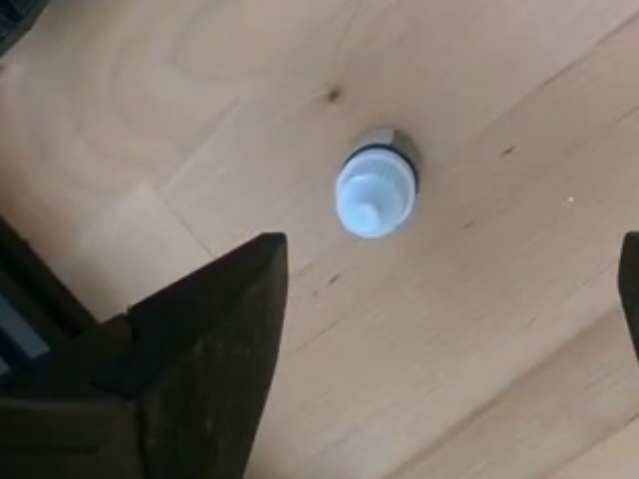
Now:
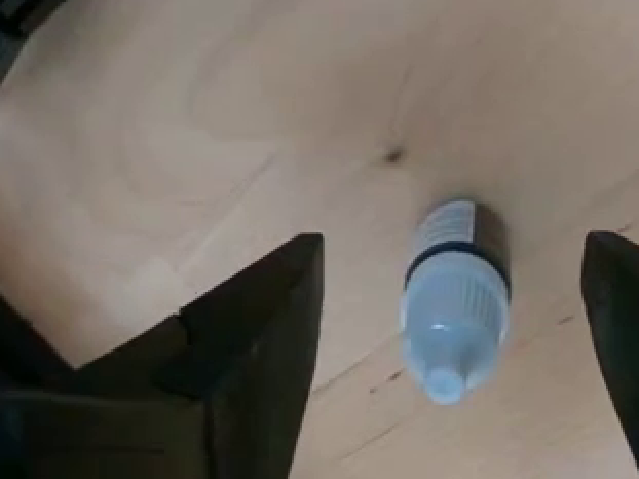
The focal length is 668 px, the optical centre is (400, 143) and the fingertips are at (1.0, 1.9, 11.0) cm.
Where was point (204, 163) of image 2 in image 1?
[185, 102]
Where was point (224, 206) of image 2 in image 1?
[200, 137]
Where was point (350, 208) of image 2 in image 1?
[298, 137]
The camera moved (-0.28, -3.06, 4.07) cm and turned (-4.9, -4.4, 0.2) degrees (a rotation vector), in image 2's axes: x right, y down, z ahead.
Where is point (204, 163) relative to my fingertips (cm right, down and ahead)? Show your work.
Same point in image 1: (185, 102)
Lens distortion: small
With the camera's turn undone = (185, 102) rotated by (4.9, 4.4, -0.2) degrees = (239, 46)
Shift in y = 46 − 163 = -117 px
Pixels from centre = 46 − 143 = -97 px
Depth = (focal length × move down − pixels from centre × move ahead) / shift = (668 × (-3.06) − (-97) × 4.07) / (-117) = (-2044.08 − (-394.79)) / (-117) = -1649.29 / (-117) = 14.1 cm
Right of the camera = (x − centre x) × depth / focal length = (204 − 400) × 14.1 / 668 = -4.1 cm
Down from the camera = (y − centre y) × depth / focal length = (163 − 143) × 14.1 / 668 = 0.4 cm
Offset = (right, down, depth) − fingertips = (-4.1, 0.4, 14.1) − (1.0, 1.9, 11.0) = (-5.1, -1.5, 3.1) cm
Would closing now pinch that exact spot? no
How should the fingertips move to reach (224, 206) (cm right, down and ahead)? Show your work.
Same point in image 1: (200, 137)
Lens distortion: small
With the camera's turn undone = (200, 137) rotated by (4.9, 4.4, -0.2) degrees = (254, 81)
Shift in y = 81 − 206 = -125 px
Pixels from centre = 81 − 143 = -62 px
Depth = (focal length × move down − pixels from centre × move ahead) / shift = (668 × (-3.06) − (-62) × 4.07) / (-125) = (-2044.08 − (-252.34)) / (-125) = -1791.74 / (-125) = 14.3 cm
Right of the camera = (x − centre x) × depth / focal length = (224 − 400) × 14.3 / 668 = -3.8 cm
Down from the camera = (y − centre y) × depth / focal length = (206 − 143) × 14.3 / 668 = 1.3 cm
Offset = (right, down, depth) − fingertips = (-3.8, 1.3, 14.3) − (1.0, 1.9, 11.0) = (-4.8, -0.6, 3.3) cm
Would closing now pinch that exact spot? no
